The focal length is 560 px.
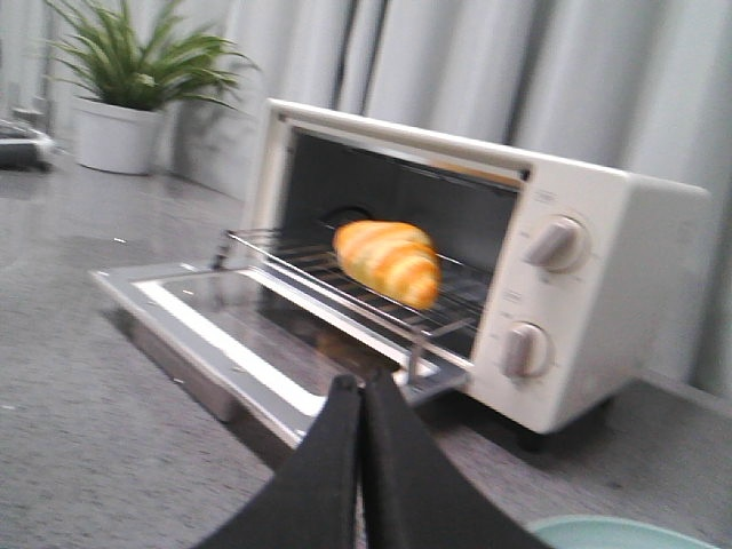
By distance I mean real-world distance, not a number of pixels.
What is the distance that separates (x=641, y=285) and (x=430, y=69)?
1.793 ft

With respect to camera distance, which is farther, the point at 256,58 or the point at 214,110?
the point at 214,110

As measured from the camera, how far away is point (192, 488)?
294 mm

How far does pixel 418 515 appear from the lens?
2.62 inches

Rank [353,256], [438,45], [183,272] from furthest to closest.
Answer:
[438,45]
[183,272]
[353,256]

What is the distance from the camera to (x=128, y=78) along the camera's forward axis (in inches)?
43.15

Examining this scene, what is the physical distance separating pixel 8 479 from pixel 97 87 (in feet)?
3.31

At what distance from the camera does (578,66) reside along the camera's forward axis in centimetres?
68.3

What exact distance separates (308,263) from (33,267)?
0.872ft

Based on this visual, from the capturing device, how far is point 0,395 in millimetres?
339

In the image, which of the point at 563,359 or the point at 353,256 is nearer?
the point at 563,359

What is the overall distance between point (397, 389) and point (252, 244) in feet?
1.60

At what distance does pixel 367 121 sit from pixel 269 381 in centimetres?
23.4

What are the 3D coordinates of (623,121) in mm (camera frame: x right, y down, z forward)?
(309, -171, 689)

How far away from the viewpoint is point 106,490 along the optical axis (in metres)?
0.28

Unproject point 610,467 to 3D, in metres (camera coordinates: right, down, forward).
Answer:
(0.172, 0.147, 0.405)

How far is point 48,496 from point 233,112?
0.97m

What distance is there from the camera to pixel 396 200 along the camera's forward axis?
2.049 ft

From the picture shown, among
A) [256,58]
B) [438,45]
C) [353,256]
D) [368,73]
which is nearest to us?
[353,256]

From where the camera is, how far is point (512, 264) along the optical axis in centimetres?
38.6

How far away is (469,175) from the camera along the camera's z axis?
1.384 ft

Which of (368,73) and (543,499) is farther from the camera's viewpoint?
(368,73)

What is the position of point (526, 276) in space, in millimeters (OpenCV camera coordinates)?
(104, 9, 375)
